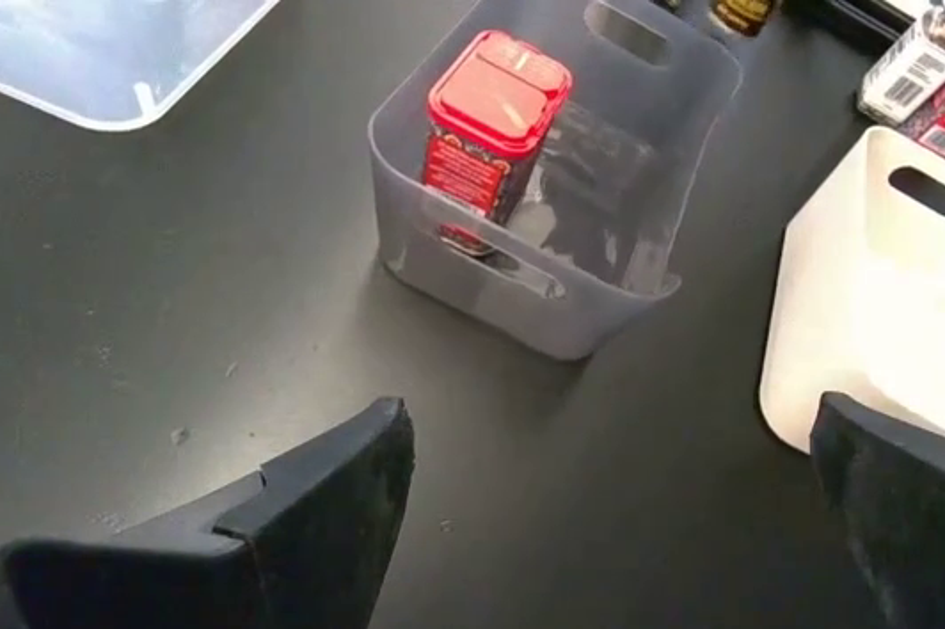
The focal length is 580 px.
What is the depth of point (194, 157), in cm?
27.5
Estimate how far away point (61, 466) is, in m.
0.203
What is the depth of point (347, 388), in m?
0.250
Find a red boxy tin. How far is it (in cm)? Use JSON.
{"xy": [496, 98], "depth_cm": 23.6}
